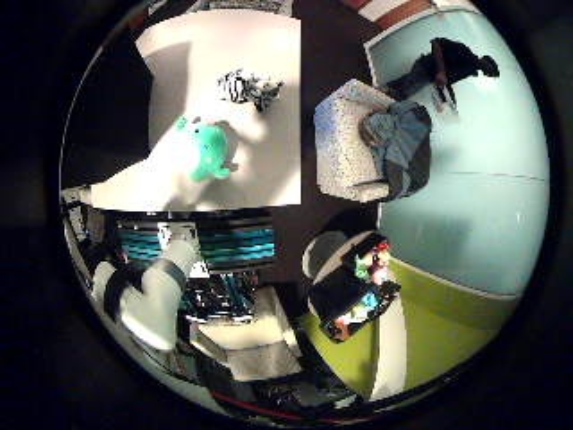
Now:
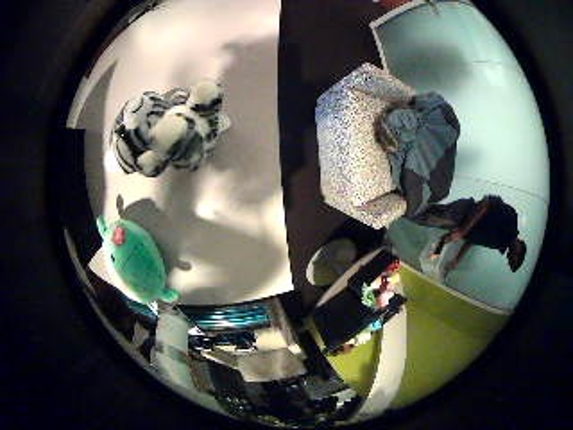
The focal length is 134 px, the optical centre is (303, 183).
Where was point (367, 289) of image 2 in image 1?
[360, 262]
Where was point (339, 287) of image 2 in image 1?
[333, 265]
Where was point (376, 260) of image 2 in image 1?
[367, 241]
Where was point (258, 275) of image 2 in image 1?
[281, 181]
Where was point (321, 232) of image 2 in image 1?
[316, 222]
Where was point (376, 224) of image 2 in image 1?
[363, 198]
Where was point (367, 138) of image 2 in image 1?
[354, 136]
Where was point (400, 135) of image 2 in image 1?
[379, 133]
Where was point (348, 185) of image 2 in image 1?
[338, 170]
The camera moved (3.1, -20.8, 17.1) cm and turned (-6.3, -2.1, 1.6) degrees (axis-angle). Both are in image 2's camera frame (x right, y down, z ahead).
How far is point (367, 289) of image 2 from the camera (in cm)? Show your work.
In image 1: (360, 262)
Lens distortion: too large to triangulate
Estimated depth ~ 59.2 cm
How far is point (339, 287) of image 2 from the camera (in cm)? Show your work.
In image 1: (333, 265)
Lens distortion: too large to triangulate
Estimated depth ~ 72.0 cm
